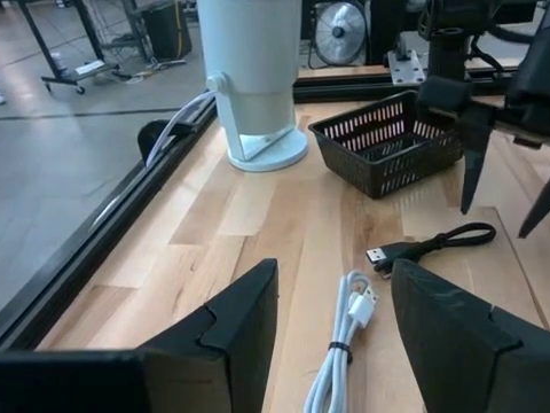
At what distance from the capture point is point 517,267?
0.904ft

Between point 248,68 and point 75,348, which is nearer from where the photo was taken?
point 75,348

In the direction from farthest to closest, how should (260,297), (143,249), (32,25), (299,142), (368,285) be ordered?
1. (32,25)
2. (299,142)
3. (143,249)
4. (368,285)
5. (260,297)

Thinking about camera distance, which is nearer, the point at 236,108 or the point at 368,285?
the point at 368,285

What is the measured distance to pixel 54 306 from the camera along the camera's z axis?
0.311 meters

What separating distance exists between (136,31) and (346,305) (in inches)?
165.53

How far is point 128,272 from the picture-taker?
344 millimetres

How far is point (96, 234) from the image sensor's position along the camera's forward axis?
0.372 meters

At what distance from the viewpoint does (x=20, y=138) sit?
2.937m

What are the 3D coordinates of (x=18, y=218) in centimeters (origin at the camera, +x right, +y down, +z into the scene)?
(-135.4, 6.4, 205.7)

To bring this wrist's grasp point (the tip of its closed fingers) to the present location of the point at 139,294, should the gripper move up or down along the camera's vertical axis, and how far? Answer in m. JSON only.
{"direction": "down", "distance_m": 0.054}

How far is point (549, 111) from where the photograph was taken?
24.2 cm

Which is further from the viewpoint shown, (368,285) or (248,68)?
(248,68)

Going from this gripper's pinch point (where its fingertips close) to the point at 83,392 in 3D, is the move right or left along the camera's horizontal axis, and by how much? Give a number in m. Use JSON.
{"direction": "left", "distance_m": 0.037}

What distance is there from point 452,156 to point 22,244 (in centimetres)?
205.6

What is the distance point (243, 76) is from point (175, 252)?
187mm

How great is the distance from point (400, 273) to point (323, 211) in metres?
0.272

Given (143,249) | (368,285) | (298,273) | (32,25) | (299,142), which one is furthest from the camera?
(32,25)

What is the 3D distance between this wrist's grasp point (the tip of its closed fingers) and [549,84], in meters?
0.227

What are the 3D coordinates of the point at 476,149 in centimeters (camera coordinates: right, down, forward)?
(16.3, -4.6, 28.9)

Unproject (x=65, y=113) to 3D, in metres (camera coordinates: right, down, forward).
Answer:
(-1.762, -0.790, 3.262)

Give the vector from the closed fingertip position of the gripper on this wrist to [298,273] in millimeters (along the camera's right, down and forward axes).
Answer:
(2, 36, 203)

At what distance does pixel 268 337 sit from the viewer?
0.287ft

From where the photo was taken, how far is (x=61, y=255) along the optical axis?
1.183 feet

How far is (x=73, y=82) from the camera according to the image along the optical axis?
3.535m

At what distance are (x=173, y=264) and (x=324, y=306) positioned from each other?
0.147 metres

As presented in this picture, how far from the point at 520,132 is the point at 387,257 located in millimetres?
141
